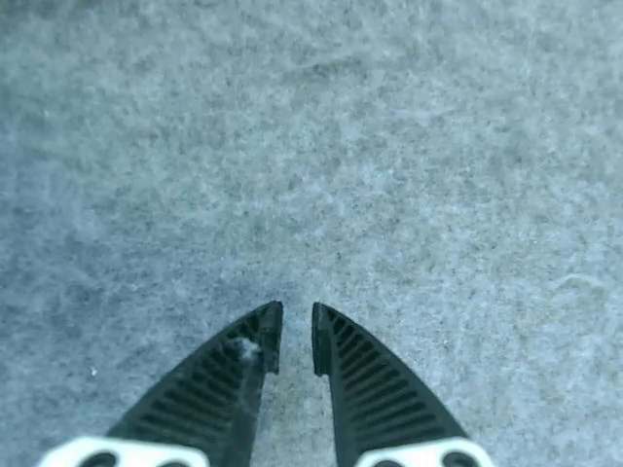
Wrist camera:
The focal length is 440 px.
(1) Is pixel (418, 15) or pixel (322, 431) the nearer one? Format: JSON
Solution: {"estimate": "pixel (322, 431)"}
(2) Give the depth of pixel (279, 103) relative to the camera. In meters, please. Format: JSON
Solution: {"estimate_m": 0.166}
